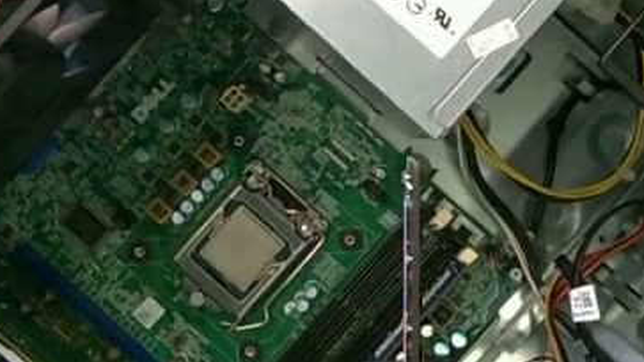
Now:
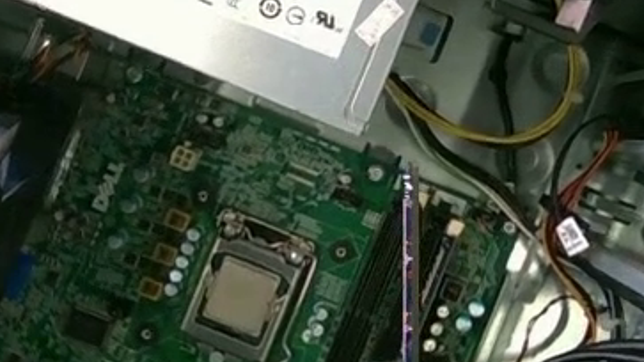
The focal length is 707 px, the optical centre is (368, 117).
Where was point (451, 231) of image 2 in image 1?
[462, 258]
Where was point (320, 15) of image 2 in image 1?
[439, 12]
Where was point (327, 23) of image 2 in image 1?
[442, 22]
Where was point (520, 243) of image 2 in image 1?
[520, 293]
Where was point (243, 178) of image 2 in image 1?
[282, 137]
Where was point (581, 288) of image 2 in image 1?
[565, 355]
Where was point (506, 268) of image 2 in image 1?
[498, 312]
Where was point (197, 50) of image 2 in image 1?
[311, 4]
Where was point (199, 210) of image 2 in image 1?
[230, 153]
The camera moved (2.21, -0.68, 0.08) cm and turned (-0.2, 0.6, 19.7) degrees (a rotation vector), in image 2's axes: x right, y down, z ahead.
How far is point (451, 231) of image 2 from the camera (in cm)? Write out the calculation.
Match in image 1: (462, 258)
Lens distortion: small
With the camera's turn undone = (462, 258) rotated by (0.2, -0.6, -19.7) degrees = (496, 217)
Disparity in x = 496 - 451 = 45 px
Pixels from centre = 496 - 368 = 128 px
Depth = (focal length * move right - pixels from centre * move ahead) / disparity = (707 * 2.21 - 128 * 0.08) / 45 = (1562.47 - 10.24) / 45 = 1552.23 / 45 = 34.5 cm
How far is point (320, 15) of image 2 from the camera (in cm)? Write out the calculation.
Match in image 1: (439, 12)
Lens distortion: small
With the camera's turn undone = (439, 12) rotated by (0.2, -0.6, -19.7) degrees = (392, -7)
Disparity in x = 392 - 320 = 72 px
Pixels from centre = 392 - 368 = 24 px
Depth = (focal length * move right - pixels from centre * move ahead) / disparity = (707 * 2.21 - 24 * 0.08) / 72 = (1562.47 - 1.92) / 72 = 1560.55 / 72 = 21.7 cm
